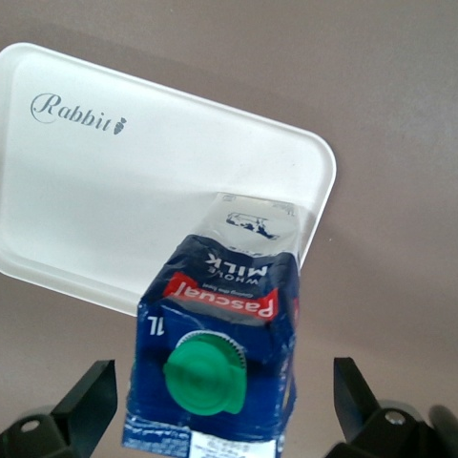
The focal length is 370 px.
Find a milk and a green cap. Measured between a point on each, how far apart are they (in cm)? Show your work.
Milk: at (218, 334), depth: about 14.1 cm
Green cap: at (203, 379), depth: about 13.8 cm
Gap in the image plane: about 1.7 cm
Depth gap = 14.1 - 13.8 = 0.3 cm
Distance = sqrt(gap in the image plane^2 + depth gap^2) = sqrt(1.7^2 + 0.3^2) = 1.7 cm
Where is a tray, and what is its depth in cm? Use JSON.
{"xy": [151, 190], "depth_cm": 33.8}
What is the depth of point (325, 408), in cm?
40.2
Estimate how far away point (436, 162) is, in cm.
31.6
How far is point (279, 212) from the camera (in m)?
0.314
